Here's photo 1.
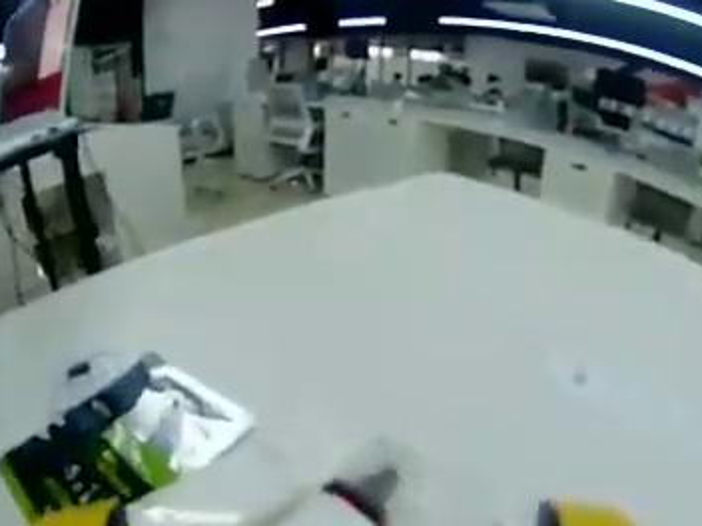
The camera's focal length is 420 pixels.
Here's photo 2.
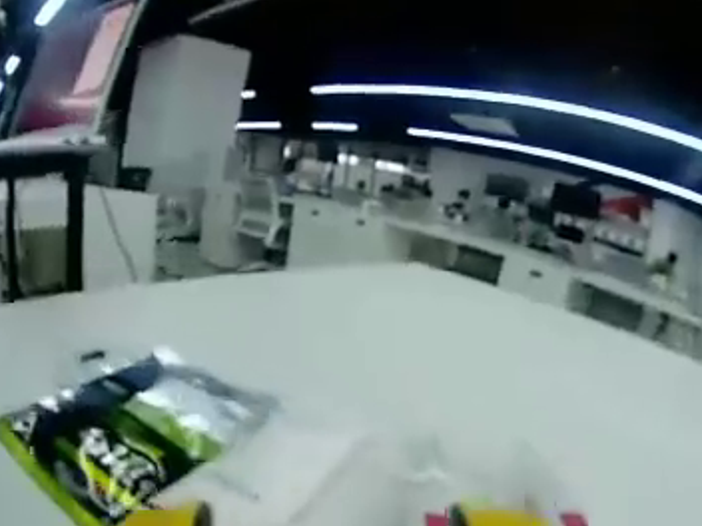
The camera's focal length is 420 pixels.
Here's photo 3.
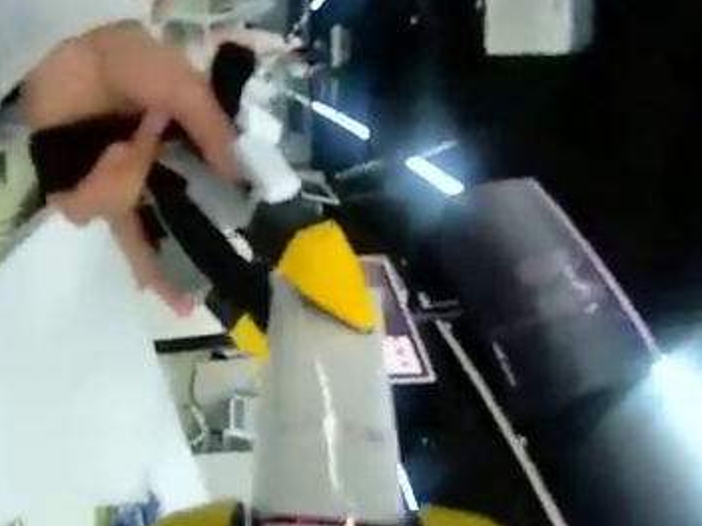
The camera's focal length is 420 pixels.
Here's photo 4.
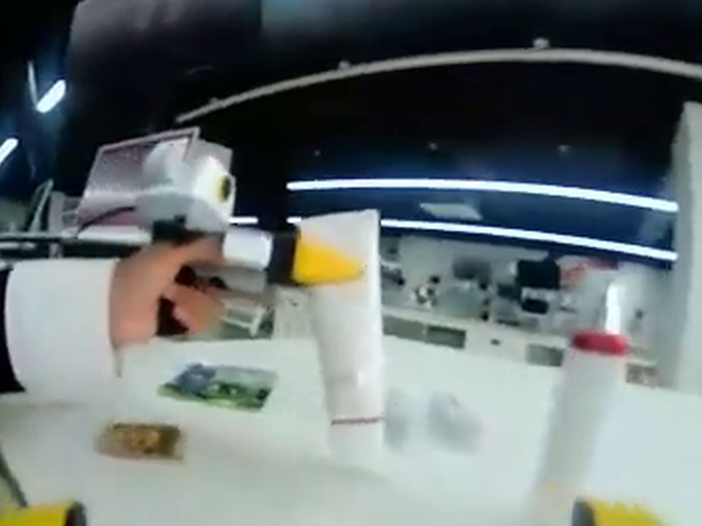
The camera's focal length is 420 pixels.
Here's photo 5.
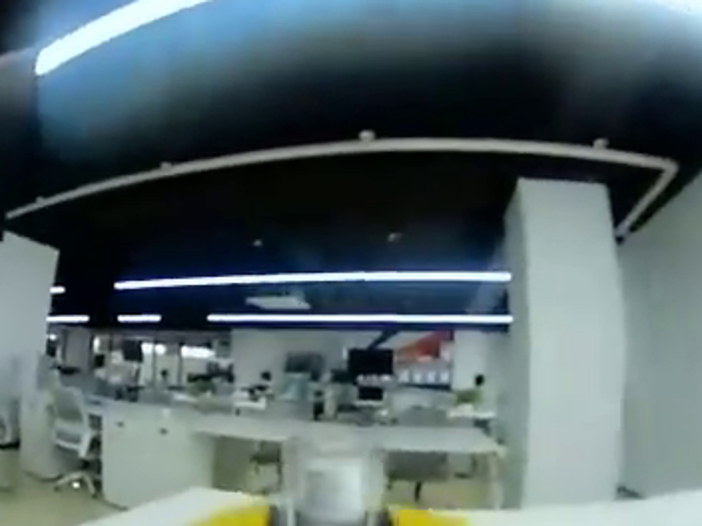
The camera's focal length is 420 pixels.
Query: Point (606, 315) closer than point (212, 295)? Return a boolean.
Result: True
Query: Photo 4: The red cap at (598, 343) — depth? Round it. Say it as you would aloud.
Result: Twenty centimetres
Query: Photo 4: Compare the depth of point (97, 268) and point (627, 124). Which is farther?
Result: Point (627, 124)
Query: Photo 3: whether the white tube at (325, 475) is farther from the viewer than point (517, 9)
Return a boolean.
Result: False
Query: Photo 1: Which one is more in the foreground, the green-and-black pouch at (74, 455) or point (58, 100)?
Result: The green-and-black pouch at (74, 455)
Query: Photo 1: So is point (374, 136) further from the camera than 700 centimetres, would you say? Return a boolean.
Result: False
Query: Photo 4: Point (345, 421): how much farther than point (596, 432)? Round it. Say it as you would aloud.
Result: Ten centimetres
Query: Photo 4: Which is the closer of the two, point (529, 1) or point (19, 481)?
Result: Point (19, 481)
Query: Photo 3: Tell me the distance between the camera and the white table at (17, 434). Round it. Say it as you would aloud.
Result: Sixteen centimetres
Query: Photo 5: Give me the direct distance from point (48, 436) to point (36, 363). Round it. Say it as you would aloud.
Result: Ninety-eight centimetres
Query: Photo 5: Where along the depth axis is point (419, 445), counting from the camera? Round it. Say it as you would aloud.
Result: Two hundred thirty-four centimetres
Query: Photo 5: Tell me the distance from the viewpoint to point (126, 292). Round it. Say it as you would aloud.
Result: Four hundred eighty-nine centimetres
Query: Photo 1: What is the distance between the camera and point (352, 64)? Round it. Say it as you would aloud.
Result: Four hundred seventy-one centimetres
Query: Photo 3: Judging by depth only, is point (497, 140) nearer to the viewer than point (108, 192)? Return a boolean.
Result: False
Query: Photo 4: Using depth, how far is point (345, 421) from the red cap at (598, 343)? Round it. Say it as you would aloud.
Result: Eighteen centimetres
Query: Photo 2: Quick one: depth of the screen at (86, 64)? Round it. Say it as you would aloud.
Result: Fifty centimetres
